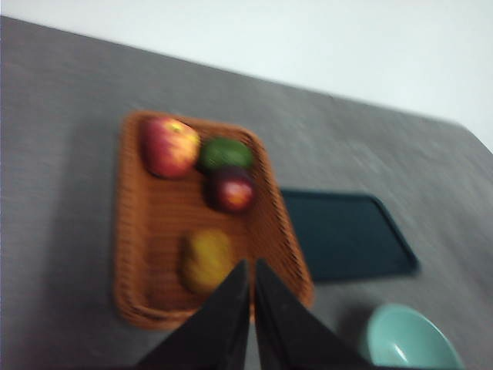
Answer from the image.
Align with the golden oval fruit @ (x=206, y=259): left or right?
left

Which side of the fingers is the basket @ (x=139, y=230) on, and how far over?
12.2cm to the left

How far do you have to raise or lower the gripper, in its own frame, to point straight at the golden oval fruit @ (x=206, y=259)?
12.5cm down

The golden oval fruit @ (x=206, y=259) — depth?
35.7cm

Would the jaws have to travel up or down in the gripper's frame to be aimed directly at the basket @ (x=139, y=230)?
down

